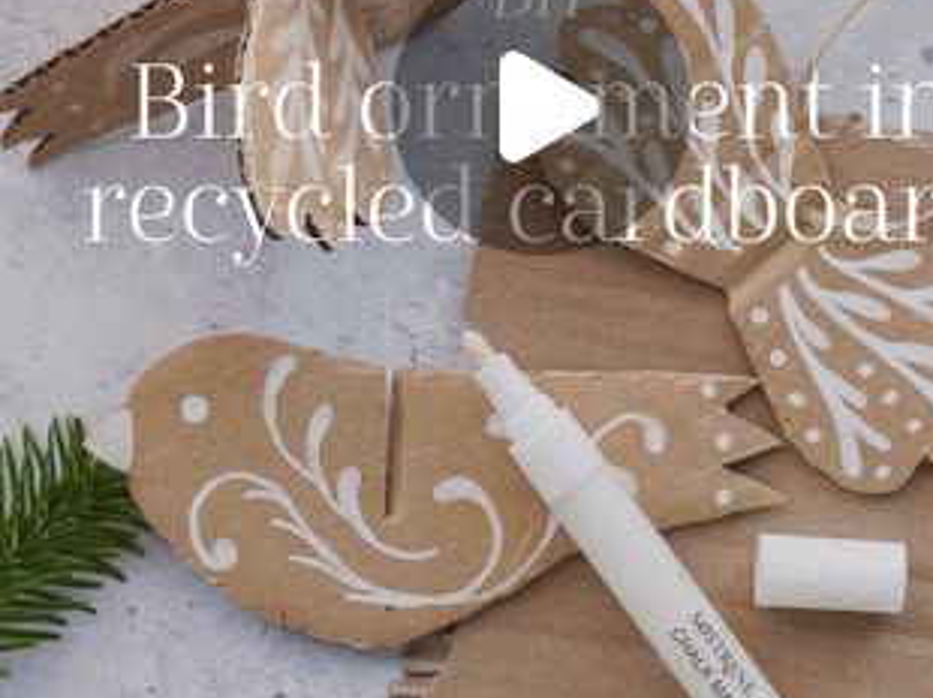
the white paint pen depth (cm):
65.9
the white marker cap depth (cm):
66.3
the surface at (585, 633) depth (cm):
67.7
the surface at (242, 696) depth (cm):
69.0
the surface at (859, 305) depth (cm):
67.5
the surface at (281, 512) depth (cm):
68.4
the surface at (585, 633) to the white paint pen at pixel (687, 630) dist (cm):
2.6
